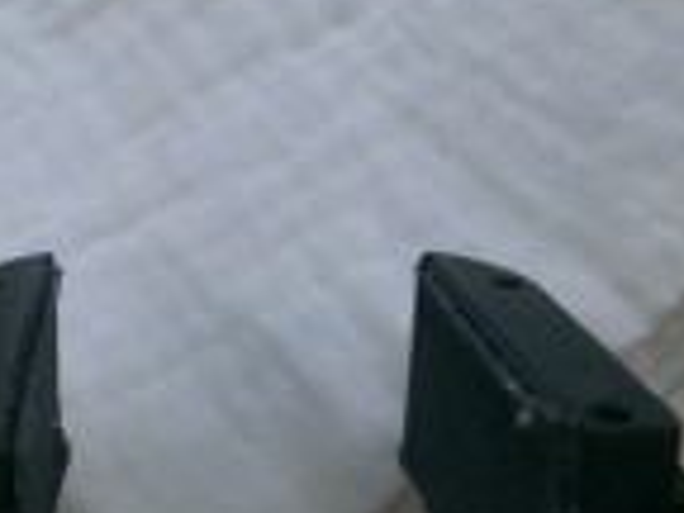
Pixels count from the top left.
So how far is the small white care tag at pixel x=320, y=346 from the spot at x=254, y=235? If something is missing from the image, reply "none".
none
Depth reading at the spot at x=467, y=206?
14.1 cm
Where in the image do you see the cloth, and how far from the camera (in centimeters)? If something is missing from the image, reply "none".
x=282, y=11, 15.6 cm
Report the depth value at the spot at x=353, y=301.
13.5 cm
